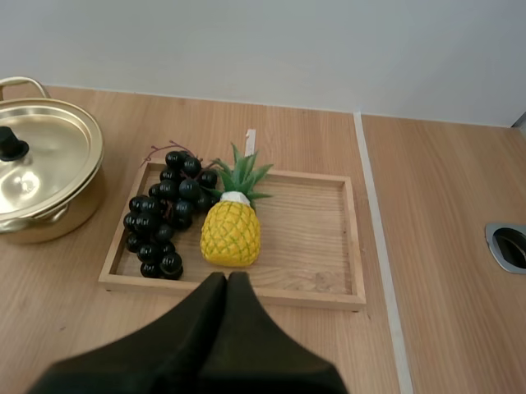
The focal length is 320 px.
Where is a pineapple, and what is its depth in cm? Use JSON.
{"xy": [231, 244], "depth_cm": 29.5}
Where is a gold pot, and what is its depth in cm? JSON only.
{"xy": [52, 145], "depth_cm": 32.9}
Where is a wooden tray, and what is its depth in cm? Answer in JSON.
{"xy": [307, 266], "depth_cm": 34.5}
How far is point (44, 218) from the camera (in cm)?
29.2
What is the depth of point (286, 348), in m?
0.06
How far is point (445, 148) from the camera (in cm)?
47.6
